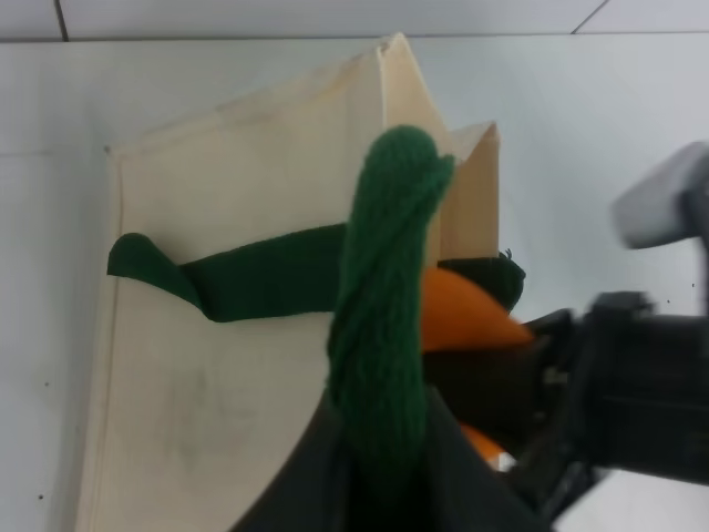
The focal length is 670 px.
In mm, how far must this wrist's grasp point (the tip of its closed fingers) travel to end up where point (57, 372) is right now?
329

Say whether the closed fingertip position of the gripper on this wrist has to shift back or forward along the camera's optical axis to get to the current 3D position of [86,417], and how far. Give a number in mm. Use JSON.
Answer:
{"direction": "forward", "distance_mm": 273}

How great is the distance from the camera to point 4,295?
397 mm

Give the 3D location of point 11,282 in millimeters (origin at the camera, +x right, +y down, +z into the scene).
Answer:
(-205, 7, 399)

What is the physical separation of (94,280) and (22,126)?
0.106 metres

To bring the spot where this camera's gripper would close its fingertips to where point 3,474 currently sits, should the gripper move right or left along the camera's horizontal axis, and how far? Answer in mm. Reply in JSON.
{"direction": "left", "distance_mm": 203}

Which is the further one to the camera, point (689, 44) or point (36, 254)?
point (689, 44)

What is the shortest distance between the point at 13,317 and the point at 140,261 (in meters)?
0.093

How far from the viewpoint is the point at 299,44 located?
0.479 metres

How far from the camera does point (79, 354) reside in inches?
15.83

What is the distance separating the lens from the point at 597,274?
51.9 centimetres

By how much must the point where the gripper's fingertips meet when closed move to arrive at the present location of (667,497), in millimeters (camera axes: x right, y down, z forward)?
(216, 132, 361)

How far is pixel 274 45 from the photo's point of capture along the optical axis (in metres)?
0.473

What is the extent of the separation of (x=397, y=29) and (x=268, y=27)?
0.315ft

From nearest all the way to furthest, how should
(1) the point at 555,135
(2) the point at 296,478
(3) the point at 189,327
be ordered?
1. (2) the point at 296,478
2. (3) the point at 189,327
3. (1) the point at 555,135

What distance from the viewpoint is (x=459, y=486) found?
0.286 feet

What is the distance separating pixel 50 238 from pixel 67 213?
1.8 centimetres

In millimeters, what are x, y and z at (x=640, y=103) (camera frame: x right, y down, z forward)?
(230, -136, 556)

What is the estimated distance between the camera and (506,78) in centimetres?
52.5

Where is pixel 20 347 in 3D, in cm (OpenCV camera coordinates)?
(-19.8, 4.5, 39.4)

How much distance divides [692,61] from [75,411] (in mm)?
552

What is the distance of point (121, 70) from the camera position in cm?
44.1

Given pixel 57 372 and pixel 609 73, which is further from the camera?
pixel 609 73

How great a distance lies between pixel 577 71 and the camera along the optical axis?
544mm

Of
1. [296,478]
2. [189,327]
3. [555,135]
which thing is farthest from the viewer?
[555,135]

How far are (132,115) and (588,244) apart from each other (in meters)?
0.344
